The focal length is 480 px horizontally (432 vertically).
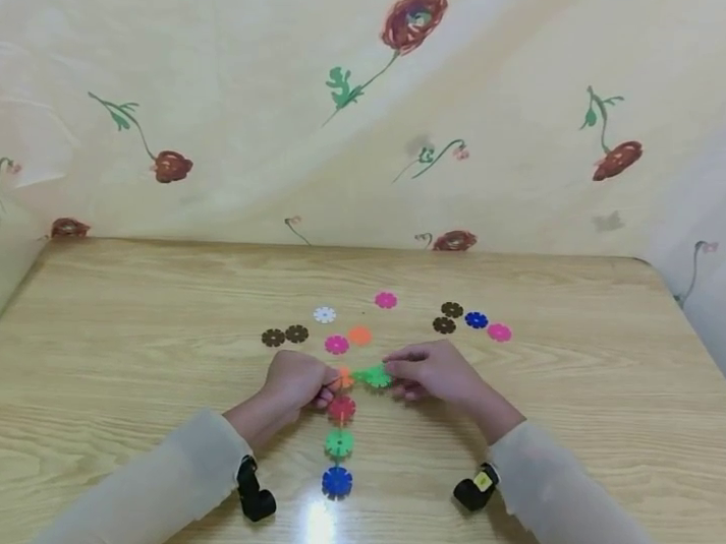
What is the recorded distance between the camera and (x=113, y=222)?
75.2cm

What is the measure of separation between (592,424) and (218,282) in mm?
546

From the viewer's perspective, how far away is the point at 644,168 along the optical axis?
0.69m

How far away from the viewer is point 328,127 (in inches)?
24.36

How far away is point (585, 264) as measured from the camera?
81.4 centimetres

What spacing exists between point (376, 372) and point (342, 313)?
0.442 ft

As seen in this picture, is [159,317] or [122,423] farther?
[159,317]

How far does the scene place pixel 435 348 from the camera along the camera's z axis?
0.58 metres

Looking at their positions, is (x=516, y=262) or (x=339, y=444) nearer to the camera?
(x=339, y=444)

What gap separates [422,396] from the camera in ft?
1.90

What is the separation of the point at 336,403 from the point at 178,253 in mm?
397

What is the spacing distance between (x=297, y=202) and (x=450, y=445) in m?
0.43

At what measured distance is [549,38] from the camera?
1.813 ft

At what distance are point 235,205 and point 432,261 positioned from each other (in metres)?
0.33

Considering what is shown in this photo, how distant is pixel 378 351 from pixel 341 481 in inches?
7.86

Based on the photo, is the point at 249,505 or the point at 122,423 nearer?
the point at 249,505

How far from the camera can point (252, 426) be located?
0.48 meters

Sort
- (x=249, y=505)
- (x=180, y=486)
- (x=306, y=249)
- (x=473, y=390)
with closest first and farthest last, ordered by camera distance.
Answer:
1. (x=180, y=486)
2. (x=249, y=505)
3. (x=473, y=390)
4. (x=306, y=249)

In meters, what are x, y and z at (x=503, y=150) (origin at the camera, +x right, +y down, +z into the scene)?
(0.184, -0.177, 0.665)

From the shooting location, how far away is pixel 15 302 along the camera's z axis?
2.205 ft

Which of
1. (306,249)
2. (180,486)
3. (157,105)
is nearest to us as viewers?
(180,486)

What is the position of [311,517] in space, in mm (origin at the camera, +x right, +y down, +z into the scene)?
(-54, 287, 491)

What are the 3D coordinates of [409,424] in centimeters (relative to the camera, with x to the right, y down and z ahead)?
(5.6, 20.7, 58.8)
